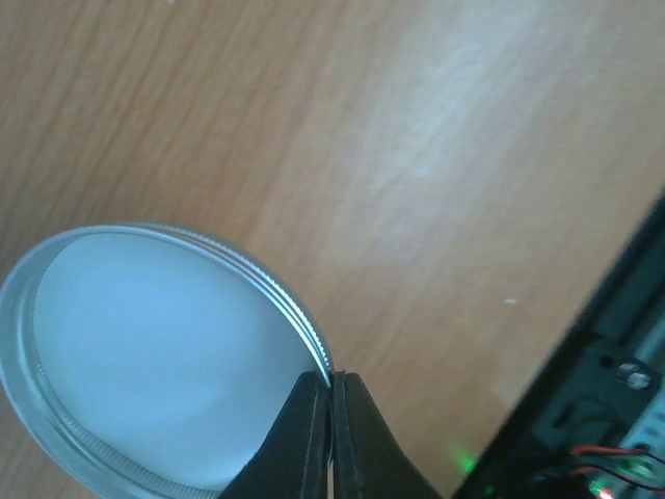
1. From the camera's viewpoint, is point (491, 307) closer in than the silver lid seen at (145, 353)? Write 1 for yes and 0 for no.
0
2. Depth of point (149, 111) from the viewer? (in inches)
5 in
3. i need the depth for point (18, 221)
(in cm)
13 cm
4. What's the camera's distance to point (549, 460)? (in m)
0.21 m
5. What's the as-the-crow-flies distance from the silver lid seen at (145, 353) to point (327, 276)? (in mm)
75 mm
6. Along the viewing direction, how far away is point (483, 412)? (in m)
0.20 m
